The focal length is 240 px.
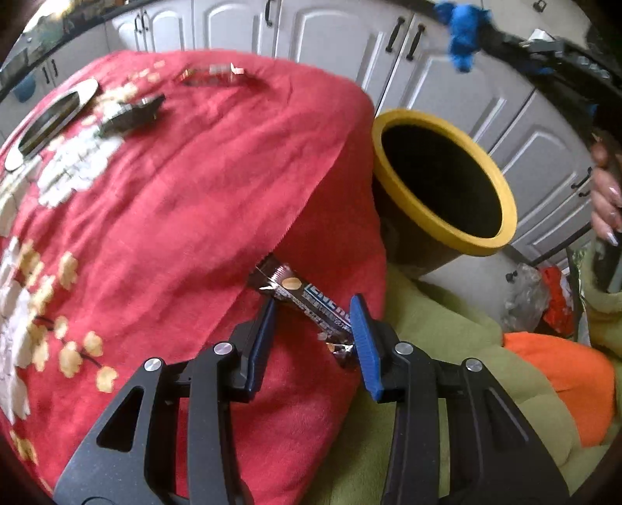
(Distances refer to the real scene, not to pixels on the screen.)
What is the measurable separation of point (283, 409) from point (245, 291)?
0.205ft

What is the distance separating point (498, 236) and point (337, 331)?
275 mm

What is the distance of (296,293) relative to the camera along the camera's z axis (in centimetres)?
11.5

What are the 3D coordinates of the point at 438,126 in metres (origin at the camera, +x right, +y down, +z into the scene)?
(0.228, -0.215, 0.342)

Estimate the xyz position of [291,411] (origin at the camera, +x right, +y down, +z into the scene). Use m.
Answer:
(-0.009, 0.080, 0.097)

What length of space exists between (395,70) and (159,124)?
25.70 inches

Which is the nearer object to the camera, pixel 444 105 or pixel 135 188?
pixel 135 188

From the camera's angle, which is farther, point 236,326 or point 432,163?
point 432,163

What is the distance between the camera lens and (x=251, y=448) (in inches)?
3.26

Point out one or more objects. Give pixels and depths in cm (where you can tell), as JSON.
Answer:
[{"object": "red wrapper", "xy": [212, 74], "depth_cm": 18.9}, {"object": "red floral cloth", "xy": [175, 202], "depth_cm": 12.6}, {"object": "crumpled dark wrapper", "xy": [130, 115], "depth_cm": 13.7}, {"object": "dark candy-bar wrapper", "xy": [306, 301], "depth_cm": 11.5}, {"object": "bin", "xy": [501, 237], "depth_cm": 24.6}, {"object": "glove", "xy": [462, 30]}]

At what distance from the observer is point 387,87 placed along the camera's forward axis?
0.574m

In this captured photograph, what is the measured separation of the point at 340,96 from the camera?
0.213 meters

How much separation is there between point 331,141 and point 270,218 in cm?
8.8

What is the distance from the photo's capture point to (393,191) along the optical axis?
245mm

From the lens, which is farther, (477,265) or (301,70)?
(477,265)

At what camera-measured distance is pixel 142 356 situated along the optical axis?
0.085 metres

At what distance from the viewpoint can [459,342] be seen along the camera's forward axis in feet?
0.509

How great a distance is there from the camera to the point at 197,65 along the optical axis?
20.7cm
